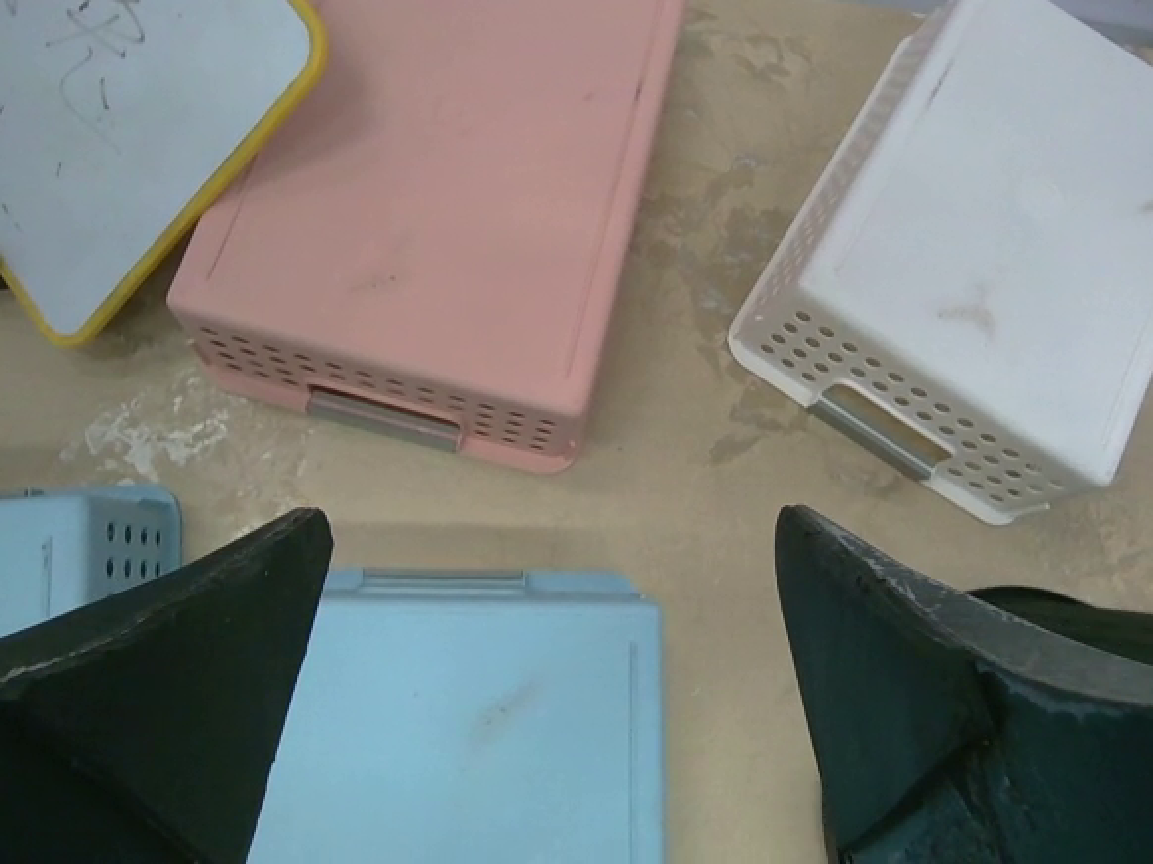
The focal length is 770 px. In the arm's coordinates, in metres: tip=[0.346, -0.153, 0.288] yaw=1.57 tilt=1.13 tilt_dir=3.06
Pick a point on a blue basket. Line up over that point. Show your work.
Blue basket: at (474, 726)
Where the gripper would land: (496, 584)
Offset right in the image ≈ -0.008 m
Offset up in the image ≈ -0.056 m
Image right, in the arm's axes = (cos(yaw), sin(yaw)) = (cos(1.57), sin(1.57)) = (0.001, 1.000)
Image up, in the arm's axes = (-sin(yaw), cos(yaw)) = (-1.000, 0.001)
Move = offset right · image right + offset up · image up = -0.008 · (0.001, 1.000) + (-0.056) · (-1.000, 0.001) = (0.056, -0.008) m
New position = tip + move = (0.346, -0.153) + (0.056, -0.008) = (0.402, -0.161) m
Length of the move = √(0.056² + (-0.008)²) = 0.057 m
Lined up before the move (within 0.02 m)? 0.057 ≥ 0.02, so no
